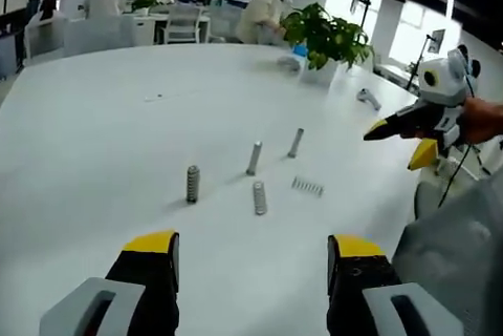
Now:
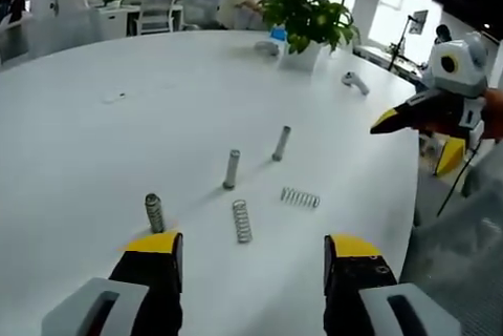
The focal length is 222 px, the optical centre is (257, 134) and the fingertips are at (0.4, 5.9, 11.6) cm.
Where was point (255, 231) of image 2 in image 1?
[270, 206]
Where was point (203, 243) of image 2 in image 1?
[225, 216]
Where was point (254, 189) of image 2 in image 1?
[271, 176]
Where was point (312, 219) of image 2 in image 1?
[318, 204]
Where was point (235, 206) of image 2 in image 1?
[255, 186]
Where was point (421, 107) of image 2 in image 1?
[410, 118]
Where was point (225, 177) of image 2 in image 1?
[248, 165]
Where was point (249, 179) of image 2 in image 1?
[268, 168]
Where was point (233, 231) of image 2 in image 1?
[251, 205]
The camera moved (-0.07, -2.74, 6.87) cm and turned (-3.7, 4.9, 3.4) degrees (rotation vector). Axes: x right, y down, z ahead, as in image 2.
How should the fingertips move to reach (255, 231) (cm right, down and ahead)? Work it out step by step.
Same point in image 1: (270, 206)
Lens distortion: small
With the camera's turn undone = (270, 206) rotated by (3.7, -4.9, -3.4) degrees = (255, 190)
Disparity in y = 190 - 231 = -41 px
Pixels from centre = 190 - 134 = 56 px
Depth = (focal length · move down - pixels from centre · move ahead) / disparity = (222 · (-2.74) - 56 · 6.87) / (-41) = (-608.28 - 384.72) / (-41) = -993 / (-41) = 24.2 cm
Right of the camera ≈ -0.2 cm
Down from the camera ≈ 11.4 cm
From the fingertips = (right, down, depth) - fingertips = (-0.2, 11.4, 24.2) - (0.4, 5.9, 11.6) = (-0.6, 5.5, 12.6) cm
Between the fingers? no
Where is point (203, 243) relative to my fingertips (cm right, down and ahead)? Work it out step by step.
Same point in image 1: (225, 216)
Lens distortion: too large to triangulate
Depth ≈ 20.8 cm
Right of the camera ≈ -5.6 cm
Down from the camera ≈ 11.4 cm
From the fingertips = (right, down, depth) - fingertips = (-5.6, 11.4, 20.8) - (0.4, 5.9, 11.6) = (-6.0, 5.5, 9.2) cm
Between the fingers? no
